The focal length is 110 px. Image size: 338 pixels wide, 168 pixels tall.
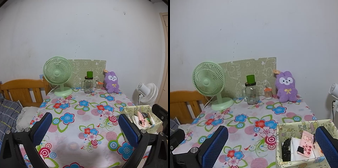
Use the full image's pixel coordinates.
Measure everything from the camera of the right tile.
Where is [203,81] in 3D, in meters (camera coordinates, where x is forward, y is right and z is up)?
(0.588, -0.296, 0.020)

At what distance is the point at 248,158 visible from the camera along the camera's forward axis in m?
0.312

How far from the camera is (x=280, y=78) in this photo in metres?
0.719

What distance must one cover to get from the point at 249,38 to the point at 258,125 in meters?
0.573

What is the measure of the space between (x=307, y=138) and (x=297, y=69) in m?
0.588

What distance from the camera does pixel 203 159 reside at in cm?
6.1

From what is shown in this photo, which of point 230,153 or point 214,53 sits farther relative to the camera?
point 214,53

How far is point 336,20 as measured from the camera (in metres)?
0.593

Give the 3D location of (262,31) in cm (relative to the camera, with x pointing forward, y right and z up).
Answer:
(70.6, 4.9, 36.8)

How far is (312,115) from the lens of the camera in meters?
0.484

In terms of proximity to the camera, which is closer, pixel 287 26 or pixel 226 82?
pixel 287 26

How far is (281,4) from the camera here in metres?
0.628

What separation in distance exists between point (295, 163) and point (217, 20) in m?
0.919

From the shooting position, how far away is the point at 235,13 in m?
0.676

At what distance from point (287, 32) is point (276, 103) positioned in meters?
0.501

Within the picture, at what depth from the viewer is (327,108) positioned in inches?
32.17
